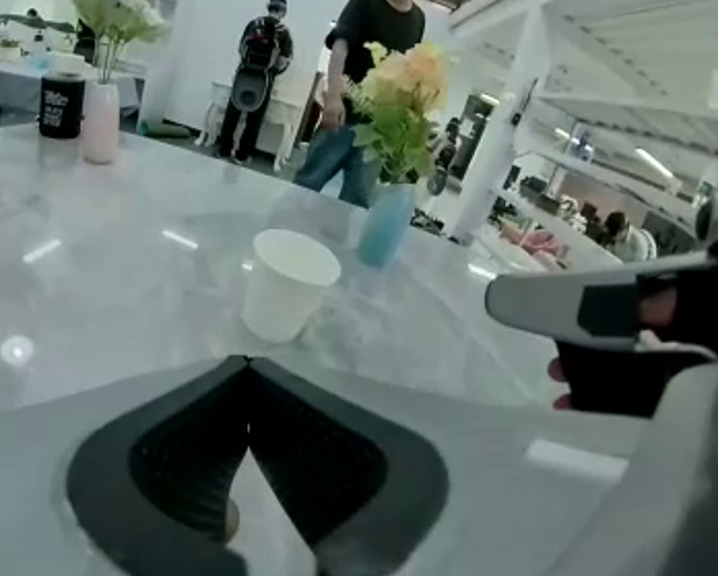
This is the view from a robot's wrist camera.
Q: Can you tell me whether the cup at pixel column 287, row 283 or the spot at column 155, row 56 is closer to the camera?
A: The cup at pixel column 287, row 283, it seems.
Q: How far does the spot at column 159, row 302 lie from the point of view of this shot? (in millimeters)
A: It's 225 mm away.
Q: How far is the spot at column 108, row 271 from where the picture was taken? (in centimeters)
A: 21.4 cm or so.
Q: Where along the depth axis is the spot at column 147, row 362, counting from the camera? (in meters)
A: The camera is 0.182 m from the spot at column 147, row 362.
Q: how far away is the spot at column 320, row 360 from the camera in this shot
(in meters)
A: Somewhere near 0.269 m.
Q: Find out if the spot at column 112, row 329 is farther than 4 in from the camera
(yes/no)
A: Yes.
